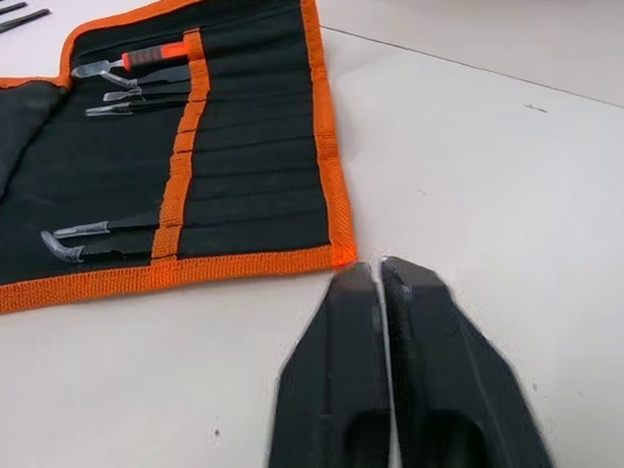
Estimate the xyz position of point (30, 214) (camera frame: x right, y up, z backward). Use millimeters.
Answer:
(-125, 9, -209)

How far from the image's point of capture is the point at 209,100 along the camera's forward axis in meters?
0.251

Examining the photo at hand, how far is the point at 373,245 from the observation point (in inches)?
6.82

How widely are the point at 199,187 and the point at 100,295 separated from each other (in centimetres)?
6.1

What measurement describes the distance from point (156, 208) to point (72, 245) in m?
0.036

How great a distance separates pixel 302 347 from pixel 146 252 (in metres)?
0.130

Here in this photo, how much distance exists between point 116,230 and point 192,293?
49mm

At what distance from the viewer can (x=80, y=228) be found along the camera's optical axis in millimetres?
196

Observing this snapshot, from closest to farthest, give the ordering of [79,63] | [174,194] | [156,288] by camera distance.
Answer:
1. [156,288]
2. [174,194]
3. [79,63]

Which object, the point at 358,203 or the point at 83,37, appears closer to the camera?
the point at 358,203

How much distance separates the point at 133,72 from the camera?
0.278 meters

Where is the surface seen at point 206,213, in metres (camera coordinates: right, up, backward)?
(-0.043, 0.009, -0.193)

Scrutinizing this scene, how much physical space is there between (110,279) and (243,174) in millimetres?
70

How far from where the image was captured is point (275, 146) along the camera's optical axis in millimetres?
217

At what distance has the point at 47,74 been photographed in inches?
13.17

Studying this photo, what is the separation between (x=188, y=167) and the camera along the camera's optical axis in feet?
0.704

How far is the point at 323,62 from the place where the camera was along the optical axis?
0.260 metres

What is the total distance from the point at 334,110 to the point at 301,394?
0.665 ft

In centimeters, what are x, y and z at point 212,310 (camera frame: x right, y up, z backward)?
(-3.5, -2.7, -16.5)

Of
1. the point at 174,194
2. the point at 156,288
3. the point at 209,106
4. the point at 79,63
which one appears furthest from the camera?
the point at 79,63

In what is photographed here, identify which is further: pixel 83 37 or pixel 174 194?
pixel 83 37

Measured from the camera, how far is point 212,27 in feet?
0.908

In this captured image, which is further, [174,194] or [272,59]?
[272,59]
